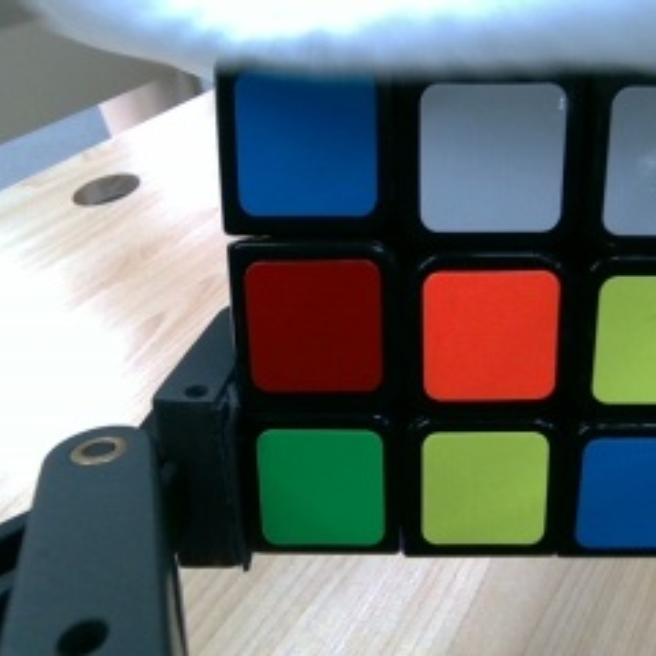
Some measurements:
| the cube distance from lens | 7 cm |
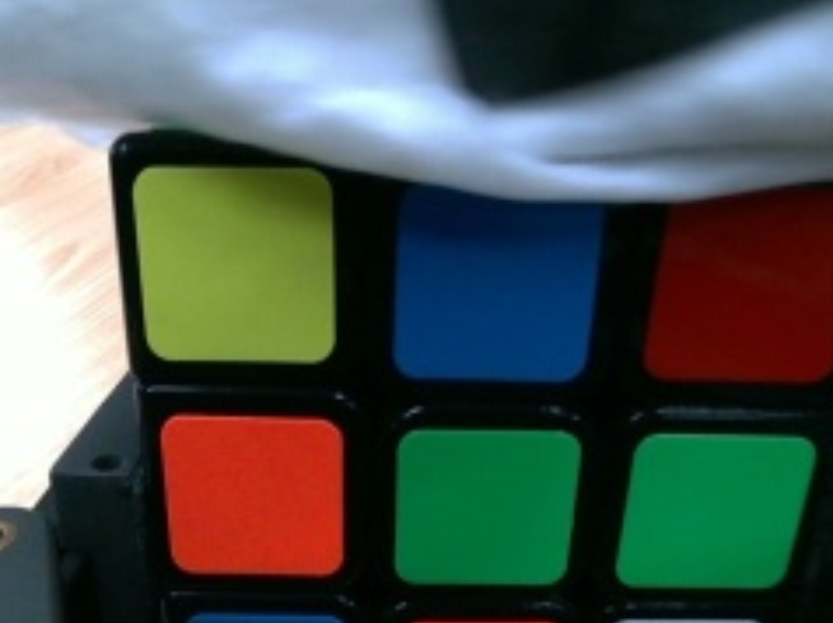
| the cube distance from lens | 7 cm |
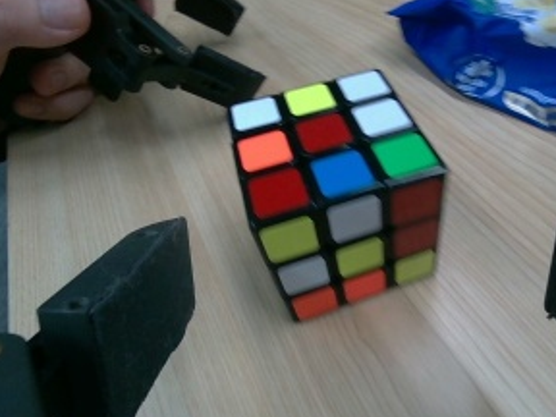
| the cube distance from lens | 12 cm |
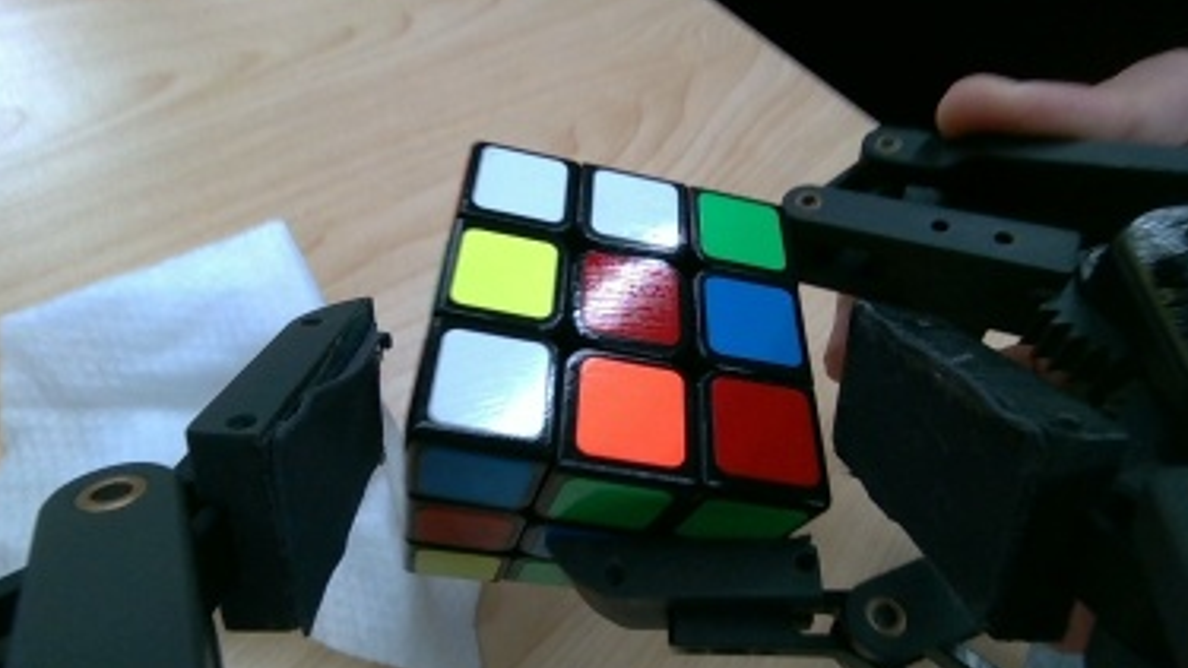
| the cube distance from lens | 11 cm |
